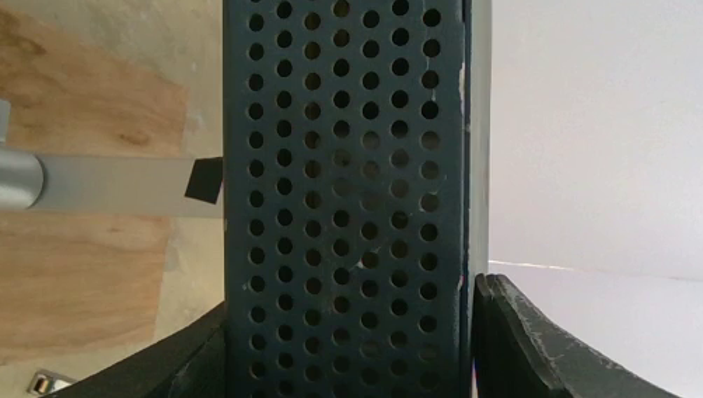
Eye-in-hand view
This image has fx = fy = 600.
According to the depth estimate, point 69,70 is 42.9 cm from the camera.
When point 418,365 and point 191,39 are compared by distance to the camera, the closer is point 418,365.
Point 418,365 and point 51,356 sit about 41.4 cm from each other.
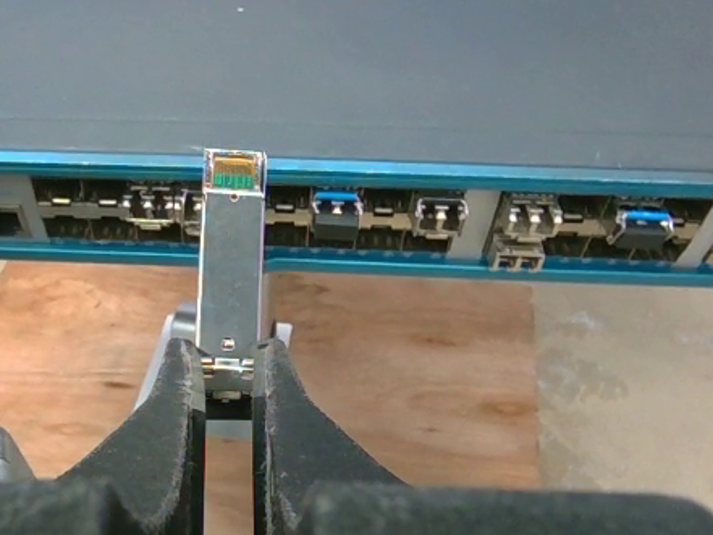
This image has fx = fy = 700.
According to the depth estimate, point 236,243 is 14.8 cm from the camera.
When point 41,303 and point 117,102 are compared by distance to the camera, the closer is point 117,102.
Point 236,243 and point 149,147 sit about 5.9 cm from each other.
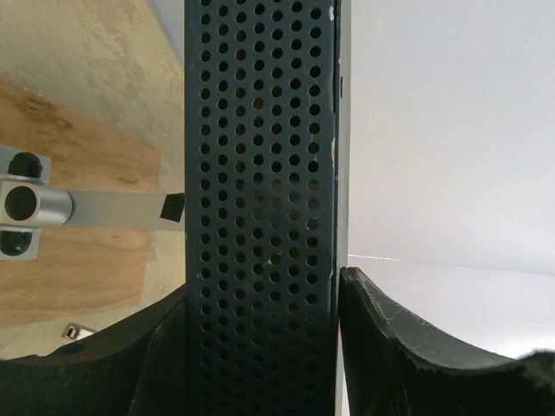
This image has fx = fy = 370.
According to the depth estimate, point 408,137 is 66.1 cm from the camera.
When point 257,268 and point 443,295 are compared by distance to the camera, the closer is point 257,268.
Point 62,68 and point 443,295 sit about 97.9 cm from each other.
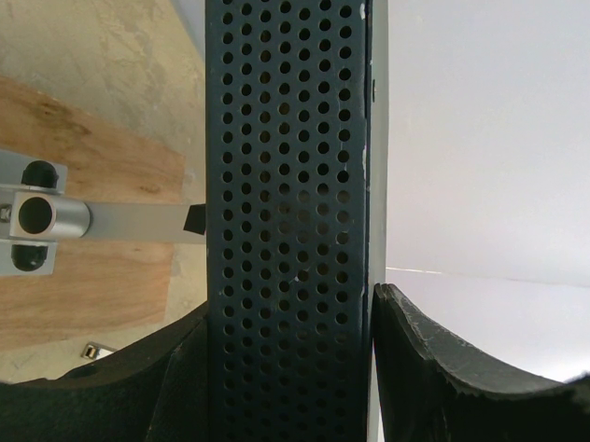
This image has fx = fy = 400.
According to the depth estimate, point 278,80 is 9.8 cm from the camera.
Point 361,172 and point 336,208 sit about 1.1 cm from each other.
